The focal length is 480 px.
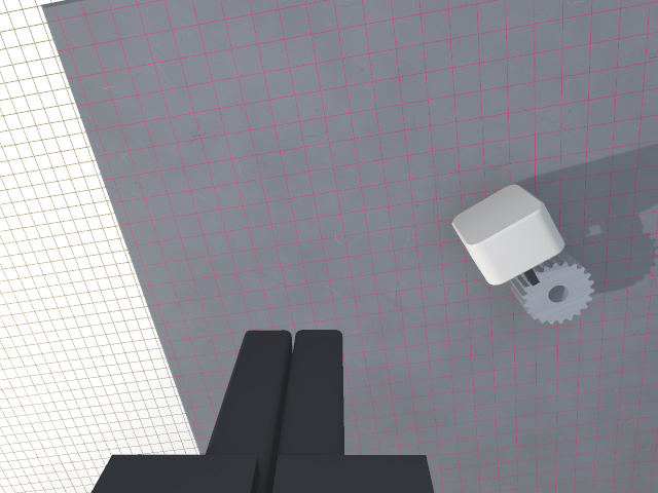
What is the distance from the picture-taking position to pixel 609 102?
0.791 feet

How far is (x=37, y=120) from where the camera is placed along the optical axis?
0.98 metres

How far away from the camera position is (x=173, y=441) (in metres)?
1.31

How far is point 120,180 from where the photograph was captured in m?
0.26

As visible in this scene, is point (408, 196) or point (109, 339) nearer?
point (408, 196)

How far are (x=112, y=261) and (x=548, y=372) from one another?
102.5 centimetres

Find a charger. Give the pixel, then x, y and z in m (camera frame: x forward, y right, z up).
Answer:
(509,234), at (0.222, 0.084, 0.005)

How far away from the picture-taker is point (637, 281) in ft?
0.92

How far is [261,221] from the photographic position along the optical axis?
0.881 feet

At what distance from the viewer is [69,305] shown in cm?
115.0

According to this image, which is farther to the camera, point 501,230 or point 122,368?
point 122,368

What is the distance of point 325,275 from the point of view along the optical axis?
11.06 inches

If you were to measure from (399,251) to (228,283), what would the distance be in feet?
0.34

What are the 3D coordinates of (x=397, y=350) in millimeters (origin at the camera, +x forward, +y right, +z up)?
(300, 43, -66)

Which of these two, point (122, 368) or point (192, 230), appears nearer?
point (192, 230)

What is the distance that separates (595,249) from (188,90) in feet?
0.78

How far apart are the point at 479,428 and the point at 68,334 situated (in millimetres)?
1142

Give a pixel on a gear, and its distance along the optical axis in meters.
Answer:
[559, 296], 0.264 meters

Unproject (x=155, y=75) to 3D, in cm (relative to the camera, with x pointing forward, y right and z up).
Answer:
(24.0, -8.7, 8.6)
